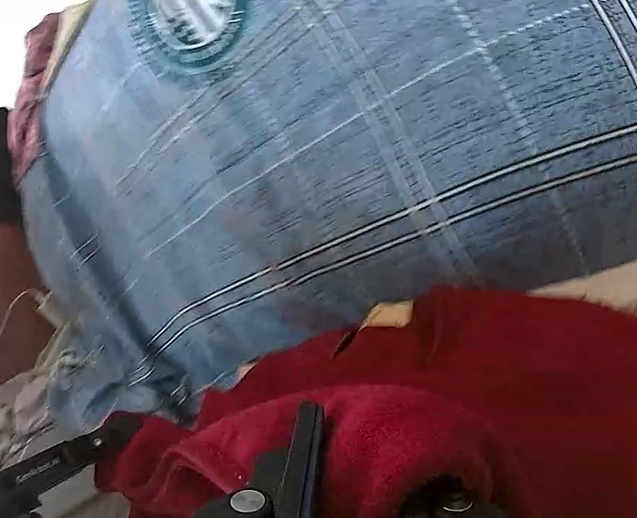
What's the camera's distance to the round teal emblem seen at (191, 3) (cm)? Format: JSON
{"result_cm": 29.9}
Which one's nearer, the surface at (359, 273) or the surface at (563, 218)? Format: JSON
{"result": "surface at (563, 218)"}
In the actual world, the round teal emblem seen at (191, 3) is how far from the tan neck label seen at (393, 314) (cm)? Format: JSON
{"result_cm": 28.4}
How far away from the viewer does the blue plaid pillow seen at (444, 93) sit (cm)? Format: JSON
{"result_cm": 23.5}
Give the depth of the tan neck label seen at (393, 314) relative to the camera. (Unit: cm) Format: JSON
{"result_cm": 30.2}
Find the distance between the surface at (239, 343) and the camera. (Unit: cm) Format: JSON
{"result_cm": 41.5}
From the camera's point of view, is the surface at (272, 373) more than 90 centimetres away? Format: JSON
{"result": false}
